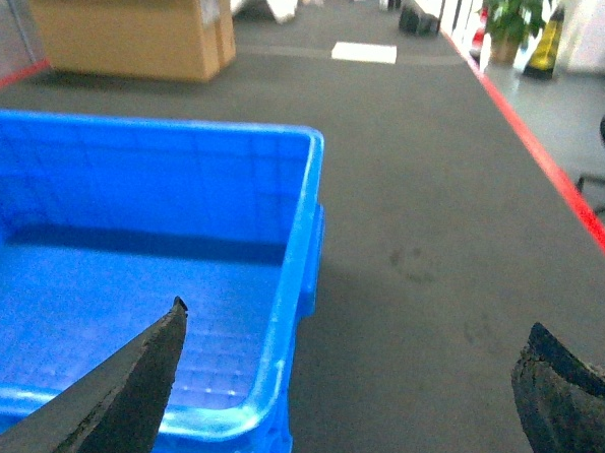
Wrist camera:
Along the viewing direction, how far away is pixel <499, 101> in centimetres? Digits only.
100

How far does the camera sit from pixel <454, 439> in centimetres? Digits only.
35

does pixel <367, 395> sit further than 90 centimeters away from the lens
nope

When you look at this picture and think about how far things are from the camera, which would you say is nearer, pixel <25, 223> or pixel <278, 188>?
pixel <278, 188>

